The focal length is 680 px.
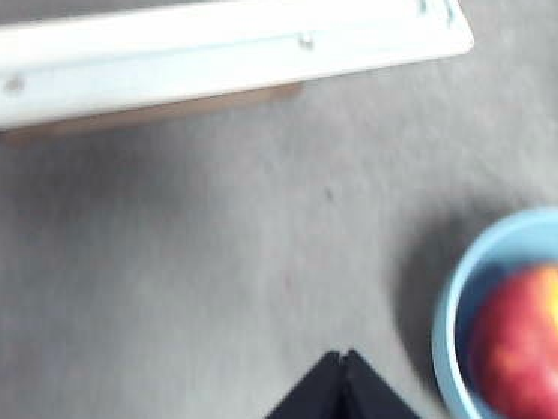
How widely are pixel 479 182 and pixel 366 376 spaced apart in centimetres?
26.3

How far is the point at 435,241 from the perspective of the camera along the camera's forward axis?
0.34m

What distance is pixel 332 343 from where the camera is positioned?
1.027 ft

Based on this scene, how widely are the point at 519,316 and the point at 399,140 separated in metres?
0.12

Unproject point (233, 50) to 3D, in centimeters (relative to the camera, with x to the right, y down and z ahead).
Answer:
(-2.1, -7.3, 32.0)

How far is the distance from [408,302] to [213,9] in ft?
0.55

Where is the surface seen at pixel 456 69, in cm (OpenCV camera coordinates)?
(10.0, -7.9, 37.9)

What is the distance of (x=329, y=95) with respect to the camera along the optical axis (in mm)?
357

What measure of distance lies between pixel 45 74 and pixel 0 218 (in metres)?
0.07

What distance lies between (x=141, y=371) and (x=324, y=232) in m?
0.11

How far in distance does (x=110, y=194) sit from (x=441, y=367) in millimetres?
166

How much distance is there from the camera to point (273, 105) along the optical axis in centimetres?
34.9

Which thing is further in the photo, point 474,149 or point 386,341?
point 474,149

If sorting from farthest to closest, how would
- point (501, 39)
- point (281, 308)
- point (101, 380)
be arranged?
point (501, 39) → point (281, 308) → point (101, 380)

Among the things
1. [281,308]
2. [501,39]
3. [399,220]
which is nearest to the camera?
[281,308]

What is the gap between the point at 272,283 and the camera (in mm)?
317

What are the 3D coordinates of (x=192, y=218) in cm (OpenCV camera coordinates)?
(-4.0, 0.4, 32.0)

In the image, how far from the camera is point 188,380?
29.5cm

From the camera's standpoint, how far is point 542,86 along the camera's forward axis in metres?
0.39

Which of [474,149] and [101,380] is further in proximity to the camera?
[474,149]

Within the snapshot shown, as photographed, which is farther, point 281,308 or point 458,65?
point 458,65

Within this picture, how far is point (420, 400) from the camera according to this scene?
312 millimetres

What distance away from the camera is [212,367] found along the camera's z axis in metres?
0.30
